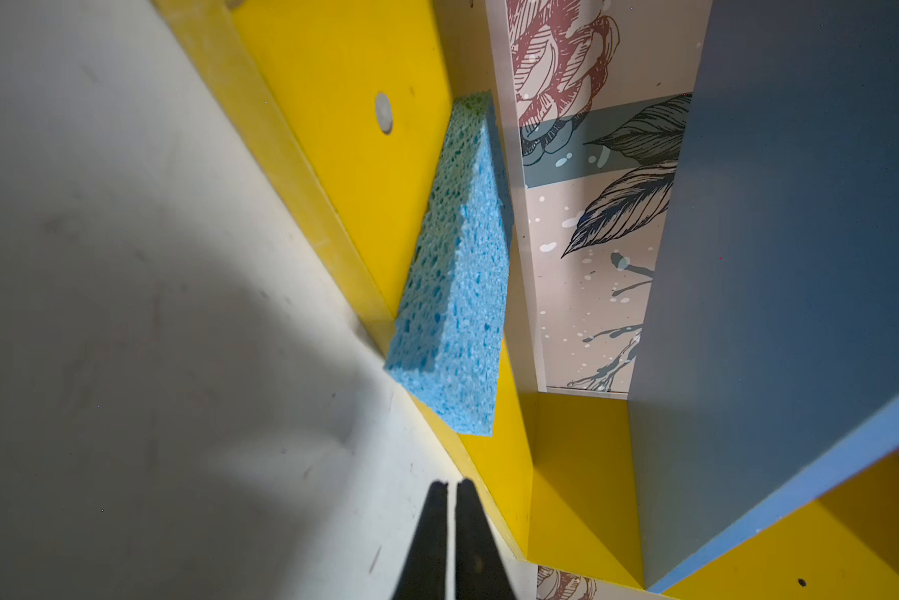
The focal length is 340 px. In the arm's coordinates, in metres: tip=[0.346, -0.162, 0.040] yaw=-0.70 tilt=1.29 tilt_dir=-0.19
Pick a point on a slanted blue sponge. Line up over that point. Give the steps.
Slanted blue sponge: at (444, 351)
Spot straight below the gripper: (353, 481)
Gap right in the image: about 0.002 m
Gap up in the image: about 0.037 m
Image right, in the arm's axes = (cos(yaw), sin(yaw)) = (cos(-0.70), sin(-0.70)) = (0.765, -0.644)
Image up, in the arm's axes = (-sin(yaw), cos(yaw)) = (0.644, 0.765)
Move = gap right * image right + gap up * image up = 0.002 * (0.765, -0.644) + 0.037 * (0.644, 0.765) = (0.025, 0.027) m
Goal = tip + move = (0.346, -0.162) + (0.025, 0.027) = (0.371, -0.135) m
Distance to move = sqrt(0.025^2 + 0.027^2) = 0.037 m
Already lined up (within 0.02 m)? 0.037 >= 0.02, so no
